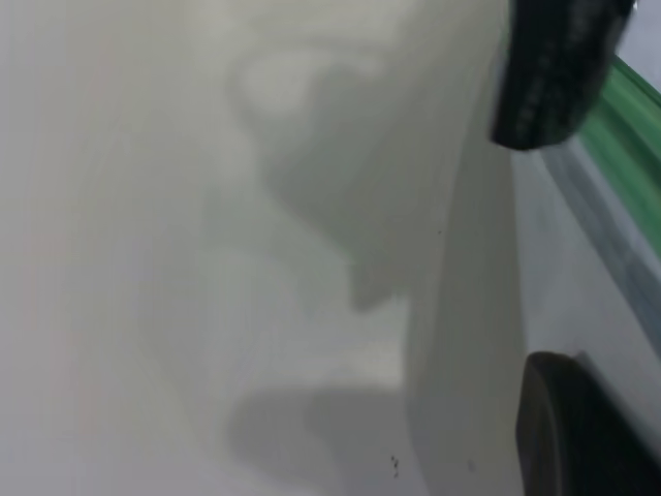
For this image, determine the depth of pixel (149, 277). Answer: 0.256 m
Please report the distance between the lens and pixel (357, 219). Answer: 0.262 m
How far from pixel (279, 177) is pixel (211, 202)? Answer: 0.030 m
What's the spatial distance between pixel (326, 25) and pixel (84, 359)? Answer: 0.174 m
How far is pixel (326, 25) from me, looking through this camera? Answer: 0.281 m
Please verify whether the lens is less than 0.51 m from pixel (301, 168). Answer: yes
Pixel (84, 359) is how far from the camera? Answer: 0.249 m
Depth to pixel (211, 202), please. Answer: 0.264 m
